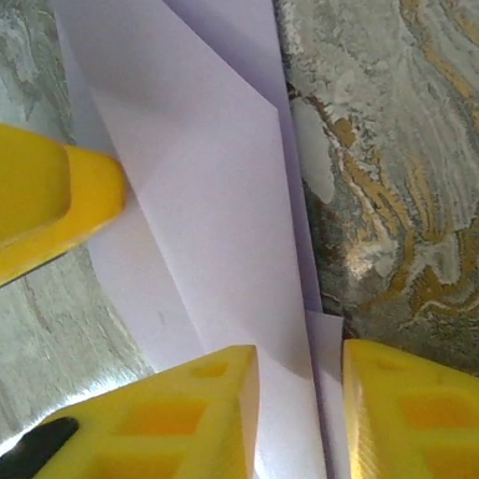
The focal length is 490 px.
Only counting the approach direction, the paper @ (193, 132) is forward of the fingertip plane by 0.039 m.
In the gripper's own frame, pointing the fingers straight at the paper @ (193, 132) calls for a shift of 0.025 m to the left and 0.034 m up.
